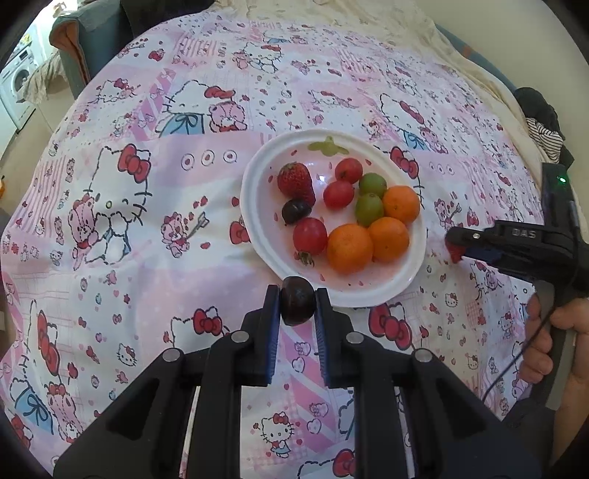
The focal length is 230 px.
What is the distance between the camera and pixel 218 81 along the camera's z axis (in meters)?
0.260

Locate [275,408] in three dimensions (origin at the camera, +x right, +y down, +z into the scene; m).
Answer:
(-0.015, 0.131, 0.136)

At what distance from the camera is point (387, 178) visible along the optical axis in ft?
0.834

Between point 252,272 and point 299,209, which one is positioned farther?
point 299,209

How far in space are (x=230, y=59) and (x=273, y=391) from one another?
1.497 ft

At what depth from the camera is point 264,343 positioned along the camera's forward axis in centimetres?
7.5

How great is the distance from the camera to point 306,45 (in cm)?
36.9

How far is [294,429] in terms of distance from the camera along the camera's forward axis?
4.78 inches

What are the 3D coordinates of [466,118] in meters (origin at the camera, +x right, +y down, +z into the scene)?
(0.448, -0.310, 0.407)

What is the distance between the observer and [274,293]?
0.363 ft

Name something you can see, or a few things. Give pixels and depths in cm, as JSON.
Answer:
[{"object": "dark round plum", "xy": [297, 306], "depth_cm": 10.8}]

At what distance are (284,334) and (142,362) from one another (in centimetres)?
12.0

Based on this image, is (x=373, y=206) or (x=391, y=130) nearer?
(x=373, y=206)

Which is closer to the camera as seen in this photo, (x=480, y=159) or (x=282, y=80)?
(x=282, y=80)

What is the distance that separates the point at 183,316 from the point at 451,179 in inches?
14.68

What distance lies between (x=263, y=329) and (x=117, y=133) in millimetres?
253

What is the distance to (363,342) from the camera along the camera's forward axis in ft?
0.243

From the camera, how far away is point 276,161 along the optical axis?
22.3 cm
